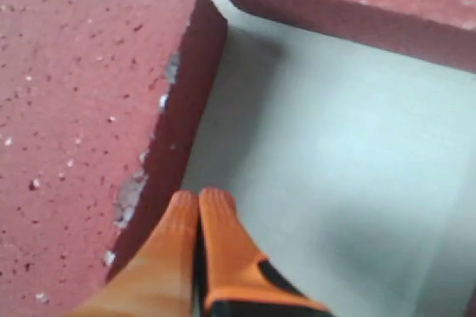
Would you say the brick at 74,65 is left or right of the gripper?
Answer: Left.
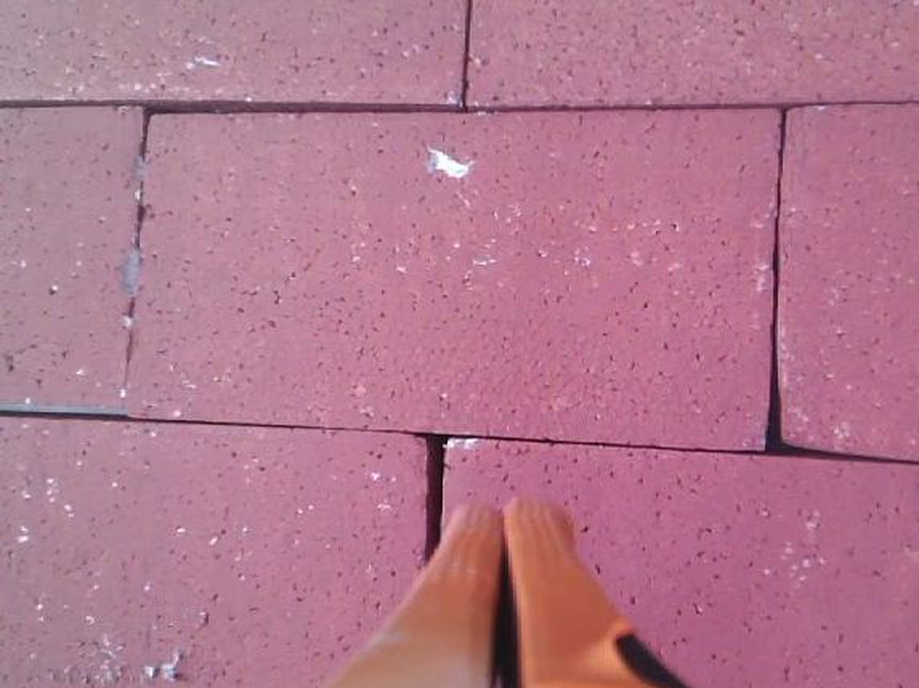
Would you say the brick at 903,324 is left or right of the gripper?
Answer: Right.
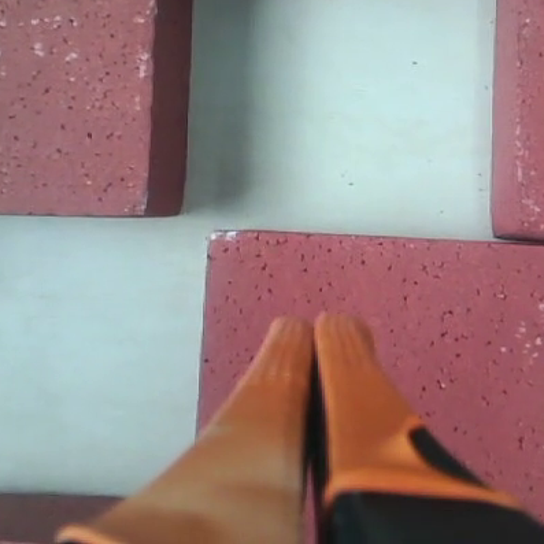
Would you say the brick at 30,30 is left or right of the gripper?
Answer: Left.
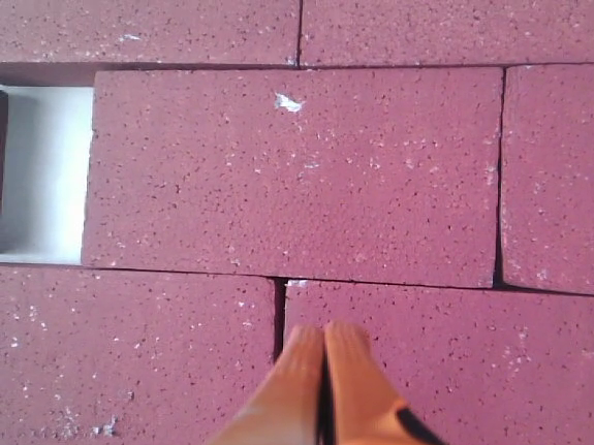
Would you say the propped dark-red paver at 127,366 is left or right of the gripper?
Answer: Left.
